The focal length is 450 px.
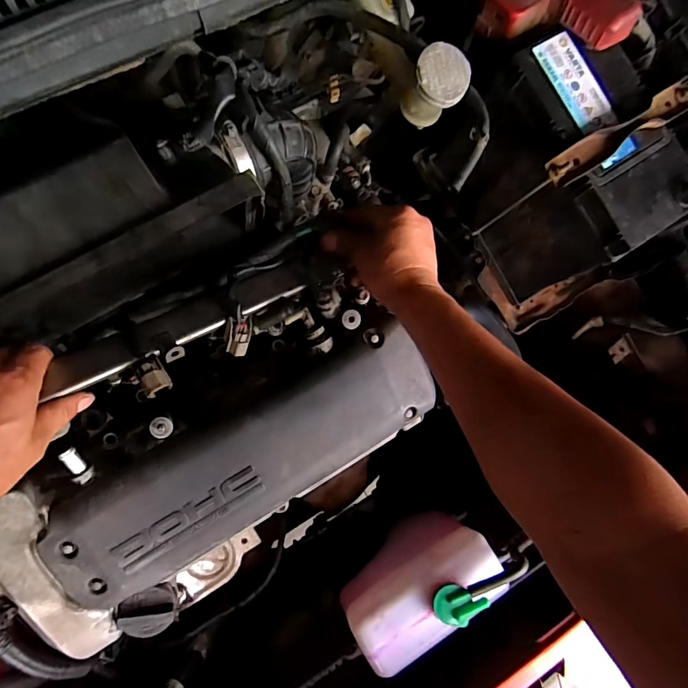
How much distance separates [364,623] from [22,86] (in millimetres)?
530

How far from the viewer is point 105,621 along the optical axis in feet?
1.325

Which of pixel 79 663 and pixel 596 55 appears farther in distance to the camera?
pixel 596 55

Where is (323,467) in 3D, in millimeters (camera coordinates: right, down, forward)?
(-21, 126, 445)

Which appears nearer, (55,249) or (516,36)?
(55,249)

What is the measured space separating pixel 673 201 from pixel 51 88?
1.828 ft

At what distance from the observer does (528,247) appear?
1.938ft

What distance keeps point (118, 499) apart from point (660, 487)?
0.399 metres

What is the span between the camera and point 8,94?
26.9 cm

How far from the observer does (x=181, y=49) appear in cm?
40.6

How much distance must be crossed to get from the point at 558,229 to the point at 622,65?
0.162m

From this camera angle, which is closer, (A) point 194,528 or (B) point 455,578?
(A) point 194,528

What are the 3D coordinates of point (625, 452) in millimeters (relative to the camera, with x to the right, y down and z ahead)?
(158, 63, 259)

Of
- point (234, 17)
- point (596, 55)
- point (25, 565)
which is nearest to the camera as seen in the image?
point (234, 17)

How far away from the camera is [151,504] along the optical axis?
0.392 metres

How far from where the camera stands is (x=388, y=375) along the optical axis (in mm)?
456

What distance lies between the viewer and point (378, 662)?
0.455 meters

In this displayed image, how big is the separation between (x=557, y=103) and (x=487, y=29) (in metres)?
0.113

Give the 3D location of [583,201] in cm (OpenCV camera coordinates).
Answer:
(24.3, -14.2, 48.6)

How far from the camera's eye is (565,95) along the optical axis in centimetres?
47.6

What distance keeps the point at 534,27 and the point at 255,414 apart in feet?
1.576

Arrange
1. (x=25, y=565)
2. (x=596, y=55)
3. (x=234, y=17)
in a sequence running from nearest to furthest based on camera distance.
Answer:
(x=234, y=17)
(x=25, y=565)
(x=596, y=55)

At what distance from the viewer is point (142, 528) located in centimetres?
39.0
